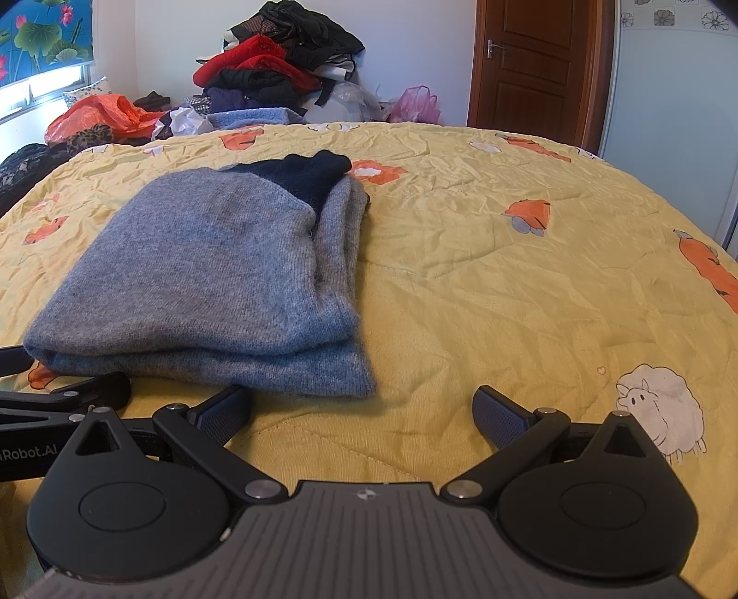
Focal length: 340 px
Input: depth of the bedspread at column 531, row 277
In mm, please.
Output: roughly 217 mm
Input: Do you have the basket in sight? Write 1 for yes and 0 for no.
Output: 0
